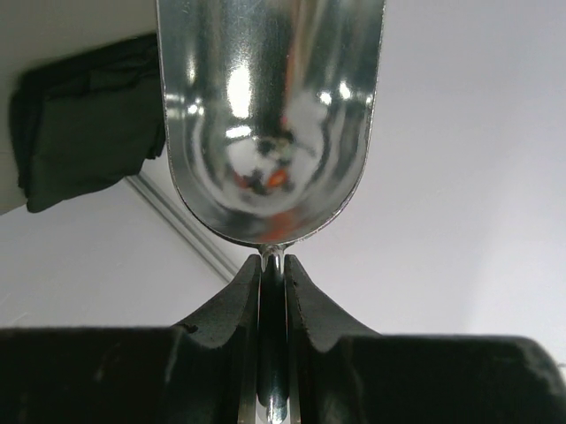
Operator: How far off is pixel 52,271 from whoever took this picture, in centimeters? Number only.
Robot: 54.6
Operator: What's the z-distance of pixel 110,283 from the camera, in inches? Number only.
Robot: 23.1
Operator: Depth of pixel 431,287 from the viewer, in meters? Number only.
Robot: 0.501
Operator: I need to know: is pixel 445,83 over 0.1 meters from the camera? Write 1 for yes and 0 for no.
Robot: 1
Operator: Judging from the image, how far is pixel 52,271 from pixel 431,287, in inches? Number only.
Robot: 23.0
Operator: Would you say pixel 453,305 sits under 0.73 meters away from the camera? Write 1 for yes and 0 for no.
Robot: 1
